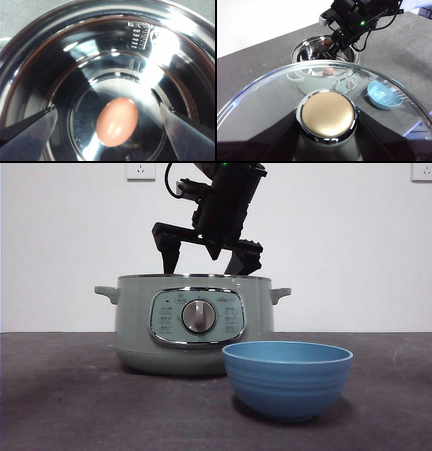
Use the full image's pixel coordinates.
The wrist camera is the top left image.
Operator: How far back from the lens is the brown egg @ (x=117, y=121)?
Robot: 16.2 centimeters
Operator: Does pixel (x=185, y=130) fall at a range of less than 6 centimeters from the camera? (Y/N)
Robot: N
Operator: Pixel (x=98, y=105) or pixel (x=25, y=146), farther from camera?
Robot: pixel (x=98, y=105)
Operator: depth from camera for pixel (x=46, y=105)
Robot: 19.3 centimeters
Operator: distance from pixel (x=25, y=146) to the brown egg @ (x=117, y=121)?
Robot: 9.3 centimeters
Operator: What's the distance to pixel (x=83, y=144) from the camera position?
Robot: 21.0 centimeters
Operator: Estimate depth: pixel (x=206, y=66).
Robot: 15.1 centimeters
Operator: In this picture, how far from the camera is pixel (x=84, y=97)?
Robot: 22.5 centimeters
